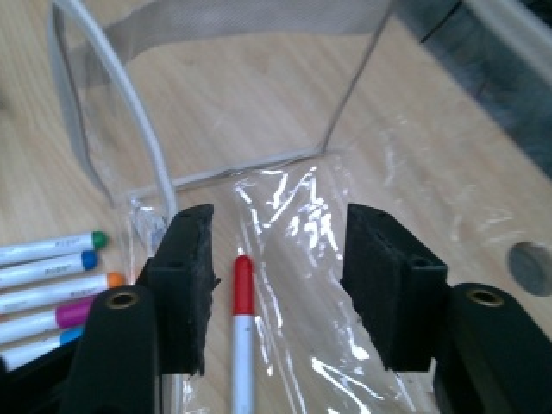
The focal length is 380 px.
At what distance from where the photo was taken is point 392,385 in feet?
0.951

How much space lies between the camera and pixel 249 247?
0.313 metres

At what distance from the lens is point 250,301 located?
0.286 meters

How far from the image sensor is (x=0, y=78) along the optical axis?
1.104 ft

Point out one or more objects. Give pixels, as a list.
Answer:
- clear pouch [332,173]

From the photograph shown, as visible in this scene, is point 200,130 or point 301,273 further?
point 200,130

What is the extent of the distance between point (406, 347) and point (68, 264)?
266mm

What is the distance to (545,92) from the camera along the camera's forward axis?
135.7 centimetres

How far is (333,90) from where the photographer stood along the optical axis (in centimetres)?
39.2

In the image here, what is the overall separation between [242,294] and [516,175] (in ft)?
0.981

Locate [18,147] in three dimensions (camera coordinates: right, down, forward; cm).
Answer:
(-22.8, -5.3, 31.4)

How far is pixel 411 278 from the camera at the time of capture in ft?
0.233

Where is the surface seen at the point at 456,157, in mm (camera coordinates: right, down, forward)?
(177, -49, 384)

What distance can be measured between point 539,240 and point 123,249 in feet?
1.219

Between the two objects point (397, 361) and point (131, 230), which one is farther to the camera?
point (131, 230)

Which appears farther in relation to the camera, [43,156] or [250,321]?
[43,156]

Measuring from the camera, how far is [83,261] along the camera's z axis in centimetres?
27.3

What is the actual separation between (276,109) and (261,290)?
0.585 feet
